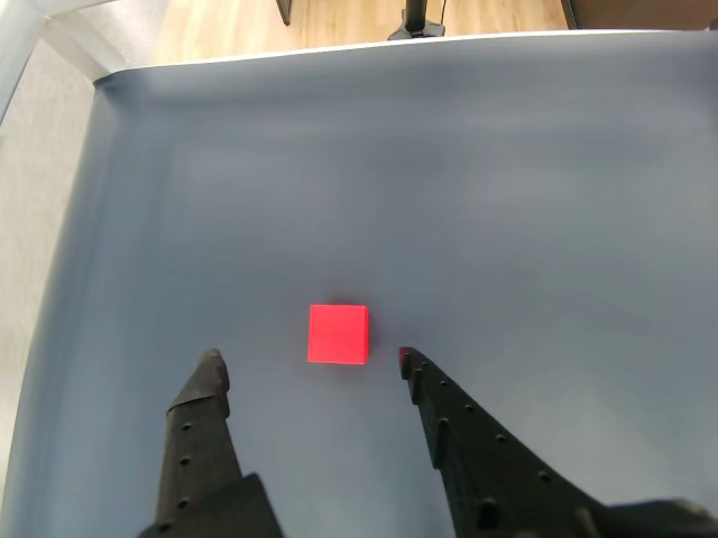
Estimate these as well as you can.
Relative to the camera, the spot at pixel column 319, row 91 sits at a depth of 20.2cm.
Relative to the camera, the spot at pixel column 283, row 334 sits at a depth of 17.9cm.
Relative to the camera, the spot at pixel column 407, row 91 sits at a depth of 19.5cm.
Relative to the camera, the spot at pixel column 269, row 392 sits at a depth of 17.4cm.
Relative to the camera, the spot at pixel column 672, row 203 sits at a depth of 16.7cm.
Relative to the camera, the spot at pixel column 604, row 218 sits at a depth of 17.0cm.
